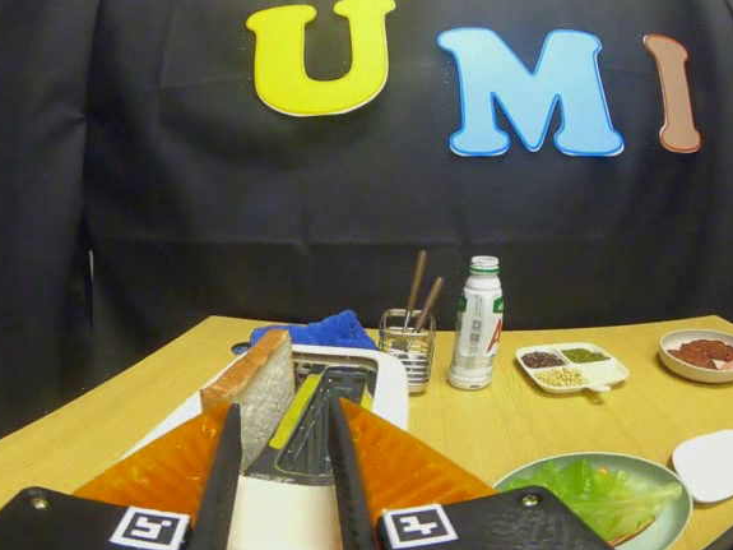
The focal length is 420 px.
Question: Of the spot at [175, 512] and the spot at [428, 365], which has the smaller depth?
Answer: The spot at [175, 512]

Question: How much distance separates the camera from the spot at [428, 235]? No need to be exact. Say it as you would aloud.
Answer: Thirty inches

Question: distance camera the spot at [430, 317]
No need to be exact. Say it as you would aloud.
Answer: Twenty-three inches

